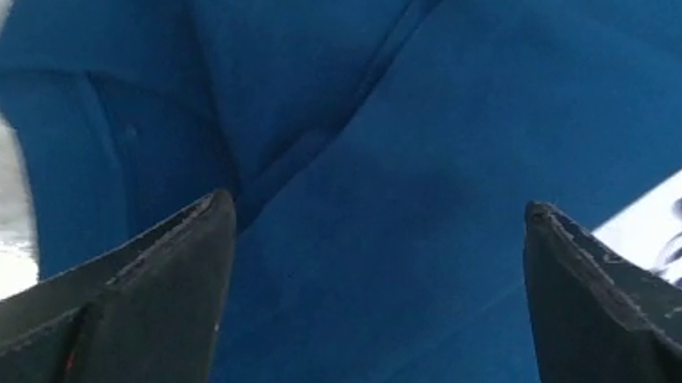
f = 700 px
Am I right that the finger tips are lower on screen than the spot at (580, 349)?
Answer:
no
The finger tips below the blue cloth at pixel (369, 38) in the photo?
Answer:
yes
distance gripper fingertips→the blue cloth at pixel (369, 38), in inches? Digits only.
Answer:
2.9
